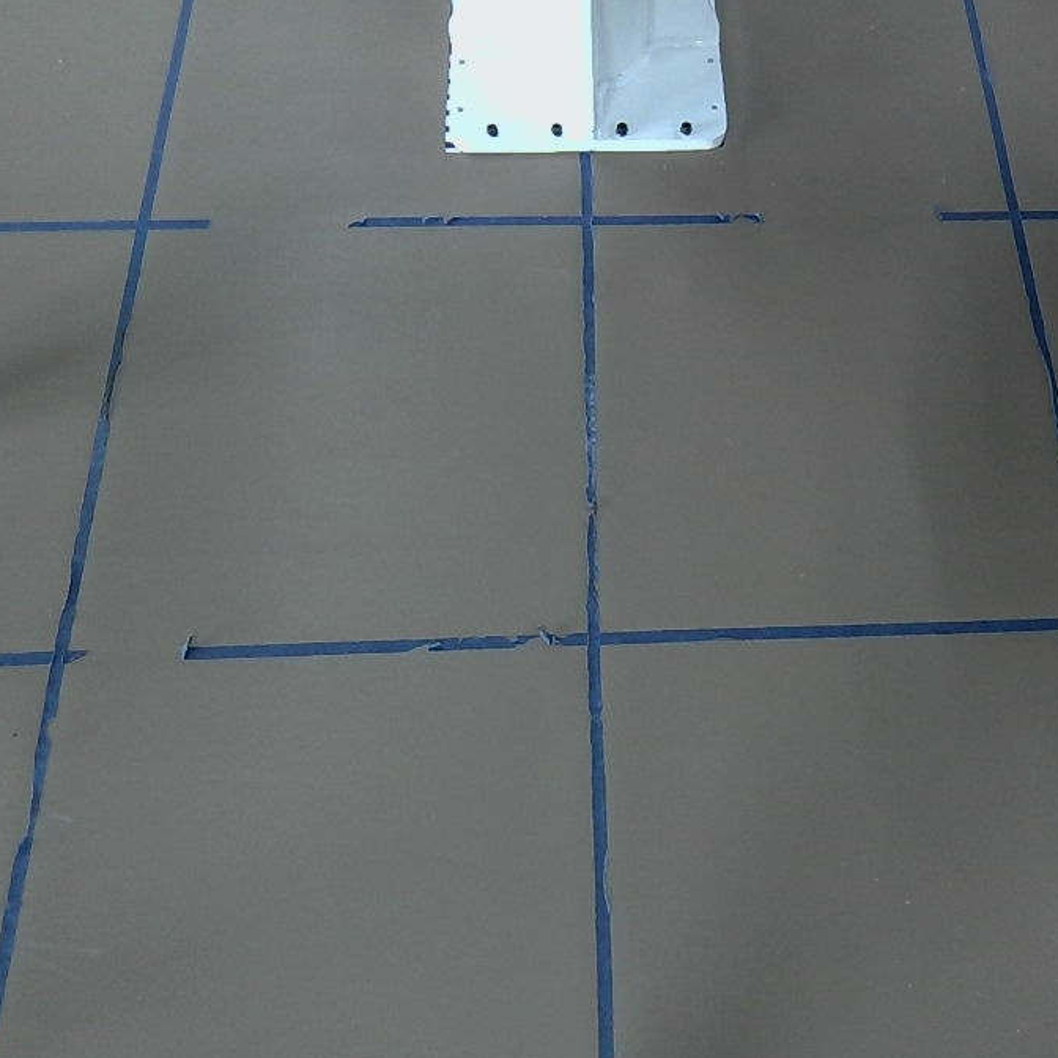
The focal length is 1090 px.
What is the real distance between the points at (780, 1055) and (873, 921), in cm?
10.7
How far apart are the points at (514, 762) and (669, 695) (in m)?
0.124
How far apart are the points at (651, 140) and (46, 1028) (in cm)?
84.6
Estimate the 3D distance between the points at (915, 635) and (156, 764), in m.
0.568
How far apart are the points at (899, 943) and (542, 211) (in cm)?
67.8
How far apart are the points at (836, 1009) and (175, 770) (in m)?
0.492
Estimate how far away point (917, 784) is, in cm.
80.1
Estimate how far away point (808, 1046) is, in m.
0.725
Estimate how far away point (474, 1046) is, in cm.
72.0
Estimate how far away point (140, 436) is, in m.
0.886
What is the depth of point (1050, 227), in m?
1.013
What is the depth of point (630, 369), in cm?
93.2
